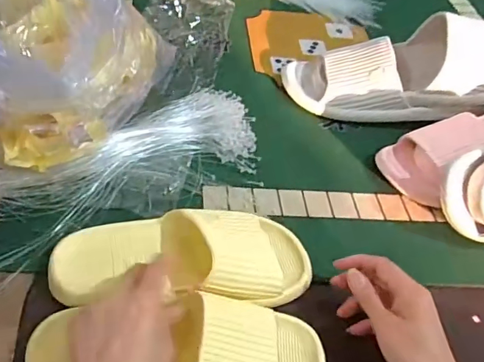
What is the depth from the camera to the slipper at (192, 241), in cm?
43.4
